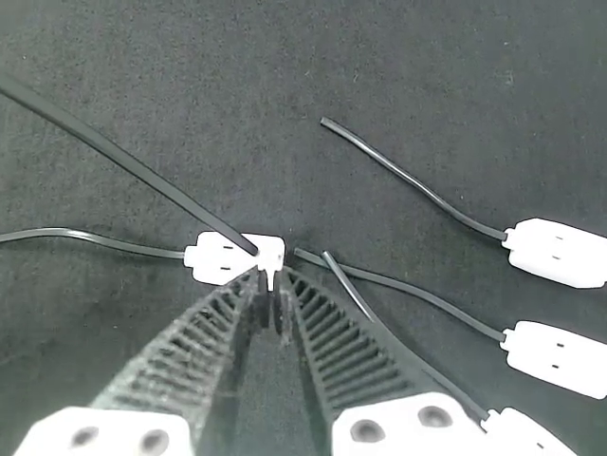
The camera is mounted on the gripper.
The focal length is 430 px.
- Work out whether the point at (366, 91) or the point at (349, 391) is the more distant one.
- the point at (366, 91)
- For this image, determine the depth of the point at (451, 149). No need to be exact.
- 27 cm
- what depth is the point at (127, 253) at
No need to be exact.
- 26 cm
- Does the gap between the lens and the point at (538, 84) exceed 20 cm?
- yes
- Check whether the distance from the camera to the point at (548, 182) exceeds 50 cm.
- no
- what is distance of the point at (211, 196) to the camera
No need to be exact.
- 26 cm
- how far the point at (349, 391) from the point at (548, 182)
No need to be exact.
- 24 cm
